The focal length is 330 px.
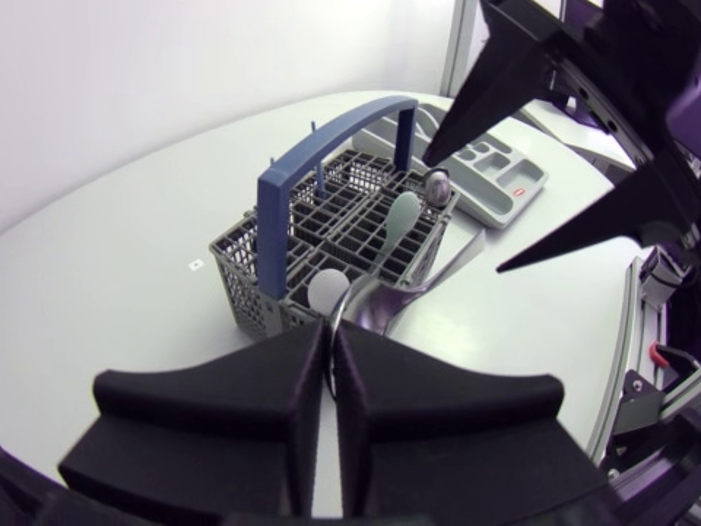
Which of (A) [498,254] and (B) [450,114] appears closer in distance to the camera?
(B) [450,114]

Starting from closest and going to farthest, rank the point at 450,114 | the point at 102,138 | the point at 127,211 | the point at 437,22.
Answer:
the point at 450,114, the point at 127,211, the point at 102,138, the point at 437,22

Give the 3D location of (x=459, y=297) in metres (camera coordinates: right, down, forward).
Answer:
(0.135, 0.044, 0.395)

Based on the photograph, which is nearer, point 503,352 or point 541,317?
point 503,352

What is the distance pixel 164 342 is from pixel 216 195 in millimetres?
273

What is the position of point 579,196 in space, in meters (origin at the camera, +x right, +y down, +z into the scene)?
(0.525, -0.139, 0.615)

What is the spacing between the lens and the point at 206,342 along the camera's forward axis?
0.320 metres

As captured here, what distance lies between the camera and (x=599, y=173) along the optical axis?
0.736 meters

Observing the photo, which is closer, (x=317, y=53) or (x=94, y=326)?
(x=94, y=326)

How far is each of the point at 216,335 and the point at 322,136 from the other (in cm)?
24.1

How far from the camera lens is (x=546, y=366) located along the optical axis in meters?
0.329

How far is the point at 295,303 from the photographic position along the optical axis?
0.728 feet

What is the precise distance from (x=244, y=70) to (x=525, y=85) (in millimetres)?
730

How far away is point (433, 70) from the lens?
1.271m

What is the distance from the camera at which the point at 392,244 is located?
0.265 m

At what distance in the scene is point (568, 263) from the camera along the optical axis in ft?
1.490

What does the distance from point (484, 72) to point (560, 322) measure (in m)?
0.380

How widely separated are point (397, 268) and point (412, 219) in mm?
40

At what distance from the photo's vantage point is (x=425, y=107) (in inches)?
28.98

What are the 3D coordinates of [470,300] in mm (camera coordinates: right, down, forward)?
(150, 48, 393)

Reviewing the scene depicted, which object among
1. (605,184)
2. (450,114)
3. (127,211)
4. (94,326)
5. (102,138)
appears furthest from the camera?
(605,184)

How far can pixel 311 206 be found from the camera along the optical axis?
0.976ft

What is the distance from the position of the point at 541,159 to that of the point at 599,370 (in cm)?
58.7
